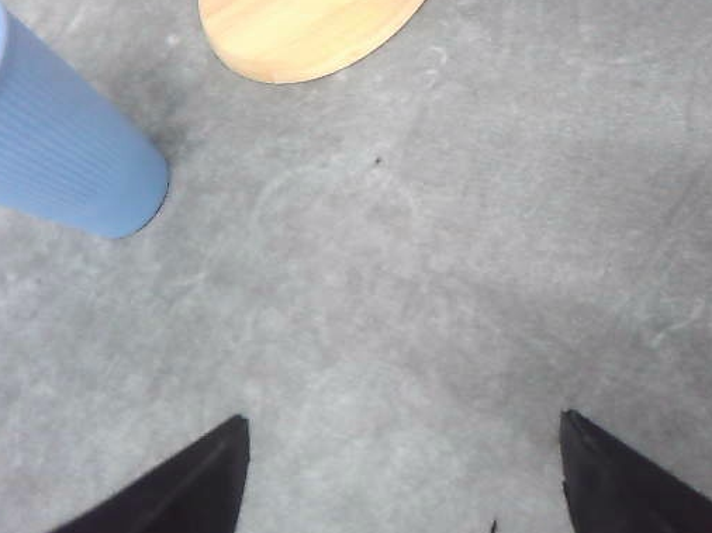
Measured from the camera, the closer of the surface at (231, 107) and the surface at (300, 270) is the surface at (300, 270).
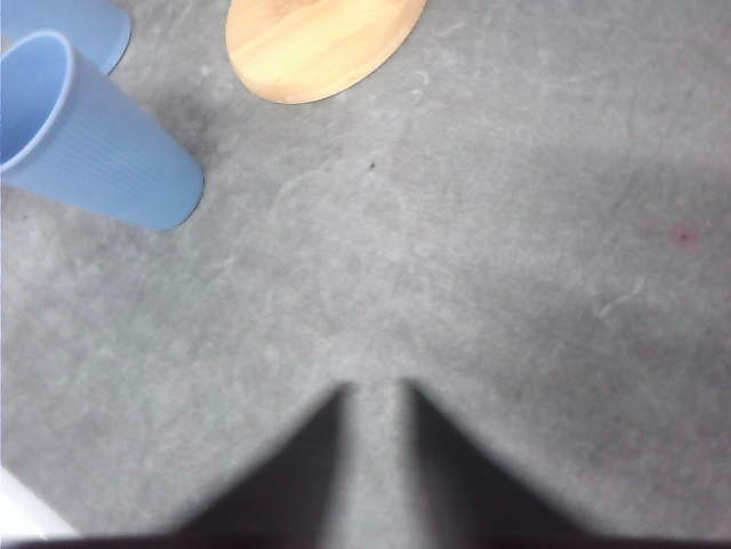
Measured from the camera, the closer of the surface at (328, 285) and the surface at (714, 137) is the surface at (714, 137).
